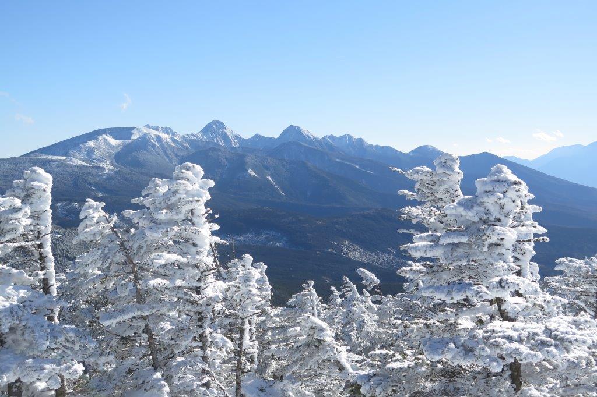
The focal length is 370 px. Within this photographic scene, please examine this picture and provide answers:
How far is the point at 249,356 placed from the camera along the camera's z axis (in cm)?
2420

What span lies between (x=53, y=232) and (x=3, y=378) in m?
10.8

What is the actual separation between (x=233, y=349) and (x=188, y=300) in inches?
159

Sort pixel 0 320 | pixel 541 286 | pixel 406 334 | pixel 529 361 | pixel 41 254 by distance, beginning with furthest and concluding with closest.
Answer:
pixel 541 286 → pixel 41 254 → pixel 406 334 → pixel 0 320 → pixel 529 361

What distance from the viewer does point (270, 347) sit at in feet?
66.9

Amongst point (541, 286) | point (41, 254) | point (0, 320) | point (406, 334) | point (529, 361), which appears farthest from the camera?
point (541, 286)

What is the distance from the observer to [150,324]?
633 inches

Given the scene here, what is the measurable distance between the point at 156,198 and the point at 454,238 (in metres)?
11.8

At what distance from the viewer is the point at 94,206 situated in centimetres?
1579

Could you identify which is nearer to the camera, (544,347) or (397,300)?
(544,347)

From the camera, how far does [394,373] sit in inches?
522

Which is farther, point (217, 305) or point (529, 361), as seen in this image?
point (217, 305)

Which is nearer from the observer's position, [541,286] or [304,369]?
[304,369]

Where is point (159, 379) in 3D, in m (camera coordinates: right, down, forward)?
(-5.29, 6.89, 14.07)

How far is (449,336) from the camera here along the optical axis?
12.0 metres

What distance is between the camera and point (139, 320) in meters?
15.8

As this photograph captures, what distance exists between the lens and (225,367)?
2066cm

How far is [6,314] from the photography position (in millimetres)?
10977

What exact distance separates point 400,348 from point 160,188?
14.1 metres

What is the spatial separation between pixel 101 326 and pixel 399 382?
13426mm

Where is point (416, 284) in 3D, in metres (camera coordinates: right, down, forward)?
(5.61, 4.09, 17.59)

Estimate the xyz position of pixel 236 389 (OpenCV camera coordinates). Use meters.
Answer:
(-2.77, 8.59, 16.64)

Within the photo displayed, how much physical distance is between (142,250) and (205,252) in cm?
251
